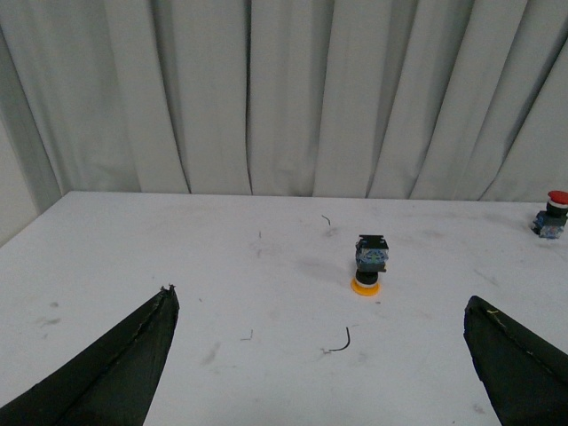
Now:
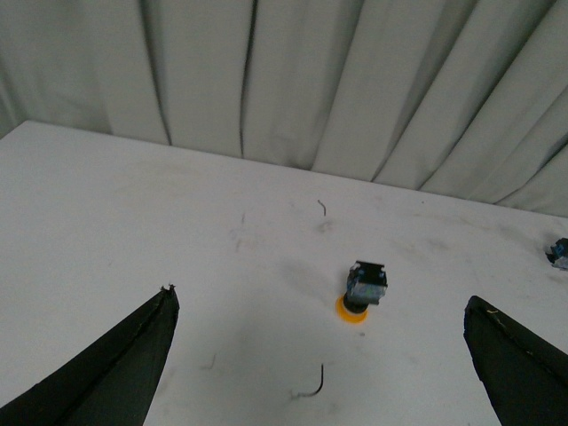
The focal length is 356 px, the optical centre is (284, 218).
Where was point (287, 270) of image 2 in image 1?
[304, 265]
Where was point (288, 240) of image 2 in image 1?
[301, 245]
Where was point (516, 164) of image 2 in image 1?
[483, 158]
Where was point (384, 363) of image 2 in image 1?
[402, 320]
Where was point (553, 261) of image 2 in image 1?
[538, 233]
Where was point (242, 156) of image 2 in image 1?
[252, 193]
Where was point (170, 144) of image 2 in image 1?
[191, 192]
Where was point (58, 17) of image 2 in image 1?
[101, 102]
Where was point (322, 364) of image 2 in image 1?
[347, 327]
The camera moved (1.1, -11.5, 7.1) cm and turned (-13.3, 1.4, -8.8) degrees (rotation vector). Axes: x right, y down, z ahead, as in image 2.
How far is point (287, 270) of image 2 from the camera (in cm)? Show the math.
Same point in image 1: (304, 265)
Lens distortion: small
Corrected for the turn = (304, 265) rotated by (13.3, -1.4, 8.8) degrees = (294, 184)
Disparity in y = 184 − 270 = -86 px
Pixels from centre = 184 − 218 = -34 px
Depth = (focal length × move down − pixels from centre × move ahead) / disparity = (356 × (-11.5) − (-34) × 7.1) / (-86) = (-4094 − (-241.4)) / (-86) = -3852.6 / (-86) = 44.8 cm
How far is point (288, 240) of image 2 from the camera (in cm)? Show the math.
Same point in image 1: (301, 245)
Lens distortion: small
Corrected for the turn = (301, 245) rotated by (13.3, -1.4, 8.8) degrees = (294, 164)
Disparity in y = 164 − 240 = -76 px
Pixels from centre = 164 − 218 = -54 px
Depth = (focal length × move down − pixels from centre × move ahead) / disparity = (356 × (-11.5) − (-54) × 7.1) / (-76) = (-4094 − (-383.4)) / (-76) = -3710.6 / (-76) = 48.8 cm
